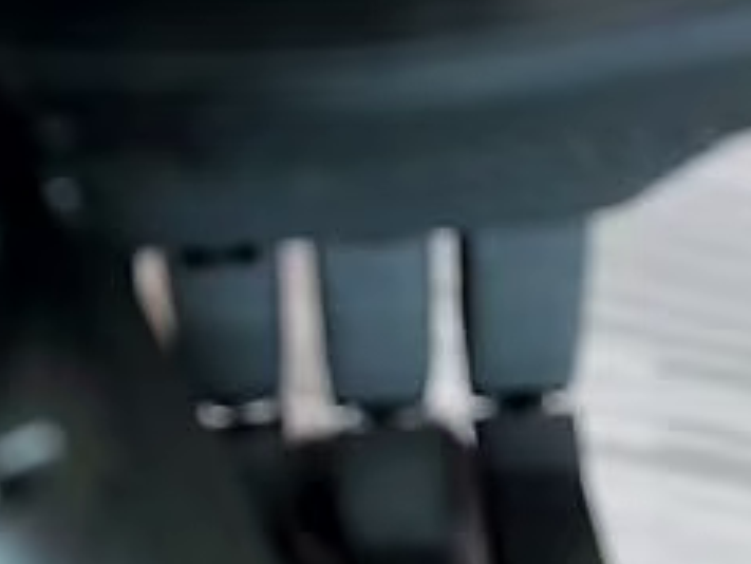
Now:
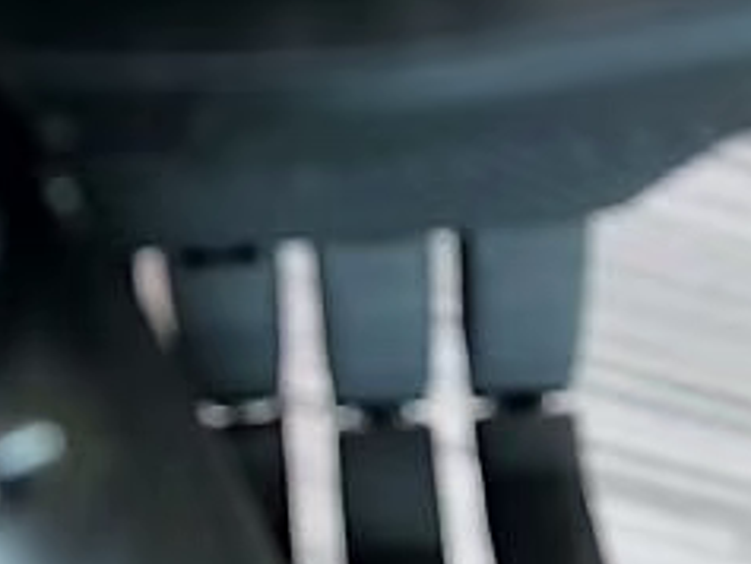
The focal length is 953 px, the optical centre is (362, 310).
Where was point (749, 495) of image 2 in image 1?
out of view
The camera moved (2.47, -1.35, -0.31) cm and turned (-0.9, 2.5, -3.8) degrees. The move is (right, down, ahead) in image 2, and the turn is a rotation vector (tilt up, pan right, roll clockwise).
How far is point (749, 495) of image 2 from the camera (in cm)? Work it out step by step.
In image 1: out of view, so can't triangulate
Depth by eye ≈ 69.3 cm
